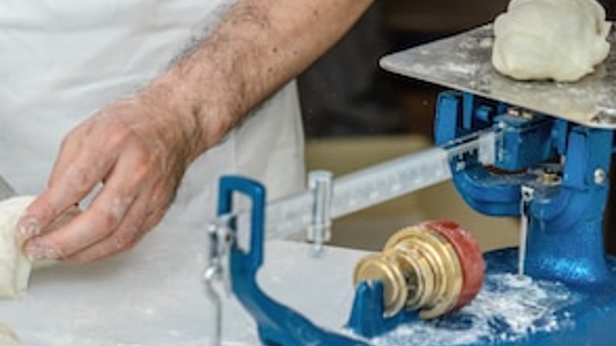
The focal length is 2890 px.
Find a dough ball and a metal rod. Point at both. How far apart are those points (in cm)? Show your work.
Dough ball: at (550, 36), depth ≈ 195.5 cm
Metal rod: at (371, 187), depth ≈ 188.4 cm
Gap across the image ≈ 16.4 cm
Depth gap = 195.5 - 188.4 = 7.1 cm
Straight-line distance = sqrt(gap across the image^2 + depth gap^2) = sqrt(16.4^2 + 7.1^2) = 17.9 cm
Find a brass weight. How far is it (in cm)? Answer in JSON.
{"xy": [426, 269], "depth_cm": 193.1}
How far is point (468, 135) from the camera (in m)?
1.986
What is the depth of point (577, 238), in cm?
200.7
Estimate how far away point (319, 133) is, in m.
3.465
